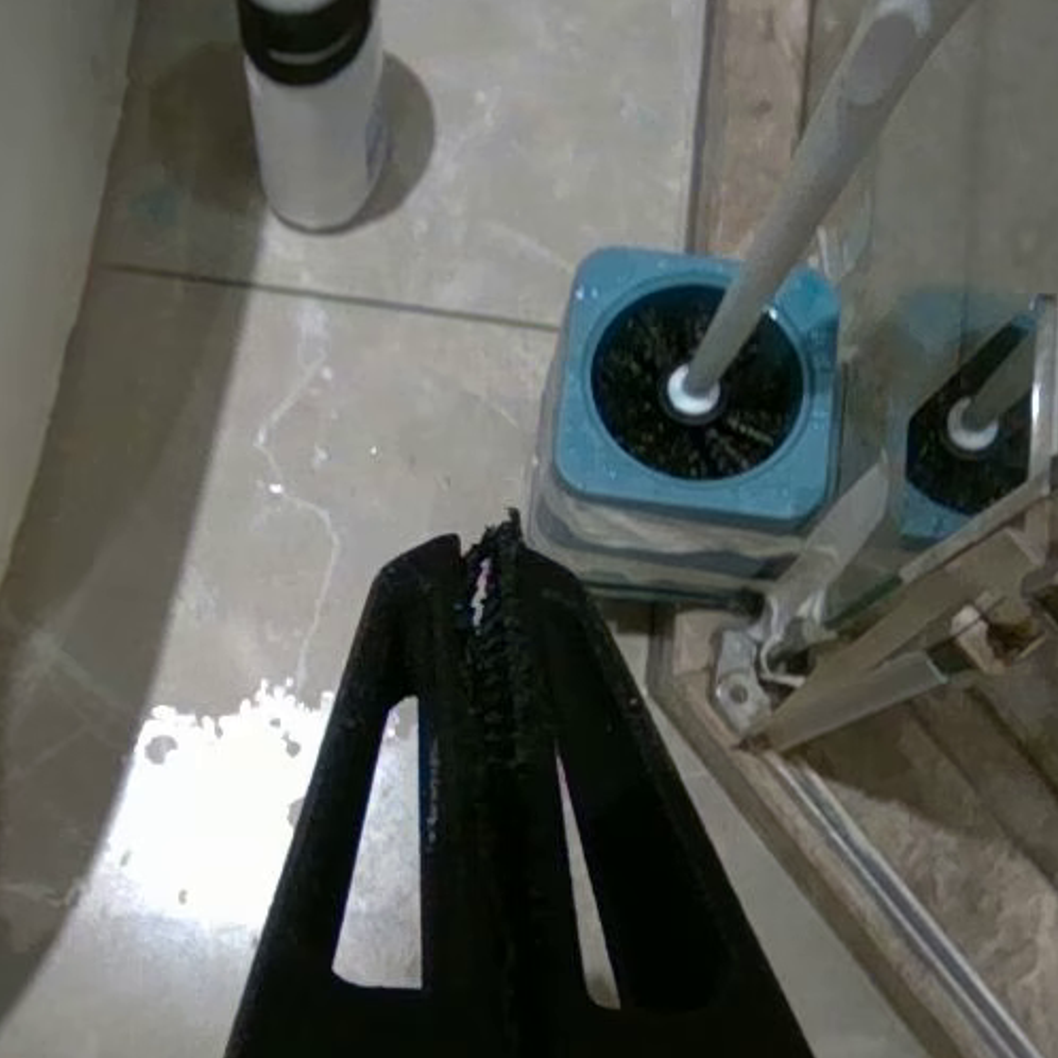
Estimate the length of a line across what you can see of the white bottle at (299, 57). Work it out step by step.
True size ≈ 5.7 cm
Endpoints: (245, 59), (381, 54)
Apparent size = √((381 - 245)² + (59 - 54)²) = 136 px
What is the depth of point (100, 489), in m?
0.670
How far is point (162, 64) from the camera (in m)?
0.713
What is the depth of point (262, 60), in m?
0.557
